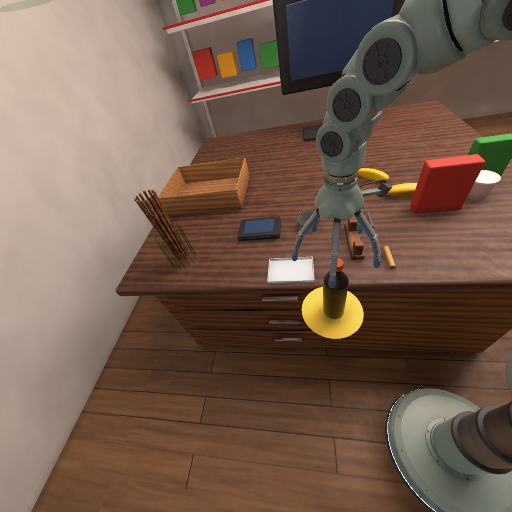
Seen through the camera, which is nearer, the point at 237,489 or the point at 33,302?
the point at 237,489

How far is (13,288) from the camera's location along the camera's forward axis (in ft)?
4.133

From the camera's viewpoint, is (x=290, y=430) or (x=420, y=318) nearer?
(x=420, y=318)

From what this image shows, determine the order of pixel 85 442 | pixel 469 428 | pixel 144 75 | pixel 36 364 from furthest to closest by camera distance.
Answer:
pixel 144 75 → pixel 85 442 → pixel 36 364 → pixel 469 428

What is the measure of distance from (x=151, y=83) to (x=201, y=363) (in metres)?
2.807

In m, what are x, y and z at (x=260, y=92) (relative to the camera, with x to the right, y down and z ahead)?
(0.061, -2.216, 3.245)

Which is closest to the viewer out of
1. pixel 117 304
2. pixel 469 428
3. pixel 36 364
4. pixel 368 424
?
pixel 469 428

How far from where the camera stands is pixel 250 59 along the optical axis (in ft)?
8.391

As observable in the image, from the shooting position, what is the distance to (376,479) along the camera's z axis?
111.9 cm

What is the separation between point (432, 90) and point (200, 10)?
2.965 m

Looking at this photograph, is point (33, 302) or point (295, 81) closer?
point (33, 302)

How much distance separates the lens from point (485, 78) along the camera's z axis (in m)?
2.893

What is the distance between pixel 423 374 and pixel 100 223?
2364 mm

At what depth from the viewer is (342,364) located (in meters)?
1.478

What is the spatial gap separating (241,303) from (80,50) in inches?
84.77

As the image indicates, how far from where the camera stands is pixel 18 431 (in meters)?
1.249

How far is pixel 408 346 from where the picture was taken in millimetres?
1400

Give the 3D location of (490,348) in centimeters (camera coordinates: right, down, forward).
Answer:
(135.6, 53.5, 138.5)

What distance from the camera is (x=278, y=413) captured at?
1370 millimetres

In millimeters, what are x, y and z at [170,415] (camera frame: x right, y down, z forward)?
(-525, 980, 1471)

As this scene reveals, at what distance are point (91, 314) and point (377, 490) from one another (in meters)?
1.941

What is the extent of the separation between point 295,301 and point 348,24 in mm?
1564

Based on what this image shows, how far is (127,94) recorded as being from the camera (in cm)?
216.8
